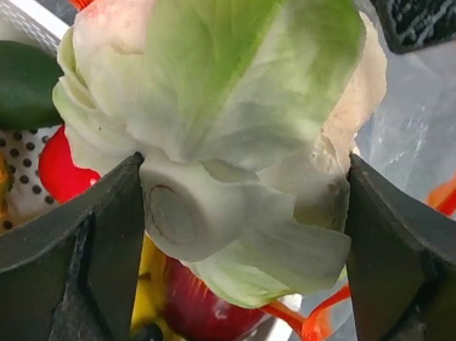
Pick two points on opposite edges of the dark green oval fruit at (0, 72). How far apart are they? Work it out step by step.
Actual size ~ 5.7 cm
Endpoints: (0, 40), (0, 128)
Size in the image = 128 - 40 = 88 px
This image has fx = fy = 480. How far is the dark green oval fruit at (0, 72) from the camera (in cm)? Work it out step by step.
Depth = focal length * actual size / size in the image = 480 * 5.7 / 88 = 31.1 cm
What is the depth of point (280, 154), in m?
0.120
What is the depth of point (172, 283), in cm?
24.5
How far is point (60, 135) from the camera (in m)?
0.287
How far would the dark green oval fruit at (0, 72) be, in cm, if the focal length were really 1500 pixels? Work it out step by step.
Depth = focal length * actual size / size in the image = 1500 * 5.7 / 88 = 97.2 cm
